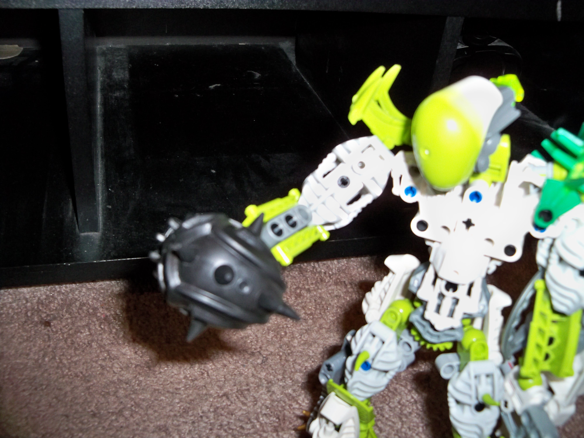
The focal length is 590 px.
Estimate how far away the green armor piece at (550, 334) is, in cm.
24.6
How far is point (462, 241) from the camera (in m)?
0.219
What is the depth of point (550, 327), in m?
0.238
